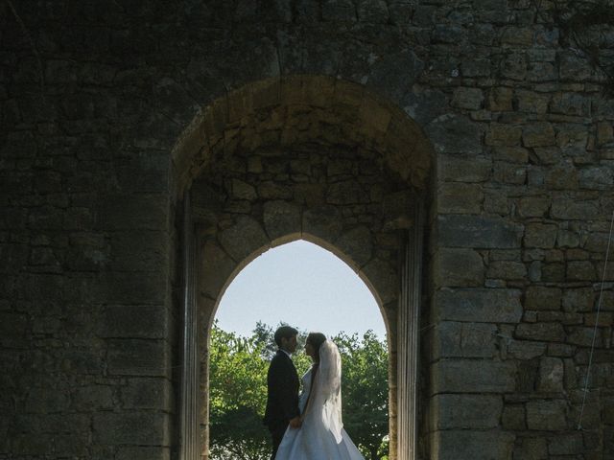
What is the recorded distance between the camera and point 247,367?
2548cm

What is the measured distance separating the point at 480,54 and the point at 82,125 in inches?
112

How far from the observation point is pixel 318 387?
739 centimetres

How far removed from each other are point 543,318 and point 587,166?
3.72 feet

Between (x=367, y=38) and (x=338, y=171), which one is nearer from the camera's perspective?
(x=367, y=38)

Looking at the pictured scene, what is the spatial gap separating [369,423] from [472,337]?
1789 cm

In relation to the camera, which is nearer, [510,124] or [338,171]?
[510,124]

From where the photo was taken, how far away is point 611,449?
6.09 meters

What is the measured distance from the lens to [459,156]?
6.37 meters

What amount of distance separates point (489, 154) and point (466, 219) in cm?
50

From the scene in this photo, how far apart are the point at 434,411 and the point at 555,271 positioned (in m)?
1.28

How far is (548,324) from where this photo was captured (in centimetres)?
621

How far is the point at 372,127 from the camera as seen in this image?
7.17 m

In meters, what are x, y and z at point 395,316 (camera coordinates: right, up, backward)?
(0.77, -0.75, -7.94)

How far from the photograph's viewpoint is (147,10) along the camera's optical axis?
645 cm

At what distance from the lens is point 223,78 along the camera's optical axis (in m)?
6.39

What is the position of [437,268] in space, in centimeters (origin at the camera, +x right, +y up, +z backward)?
(90, -27, -626)

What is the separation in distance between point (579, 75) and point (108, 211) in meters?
3.44

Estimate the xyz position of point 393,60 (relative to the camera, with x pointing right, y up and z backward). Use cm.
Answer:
(61, 120, -646)

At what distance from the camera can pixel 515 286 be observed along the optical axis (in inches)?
246
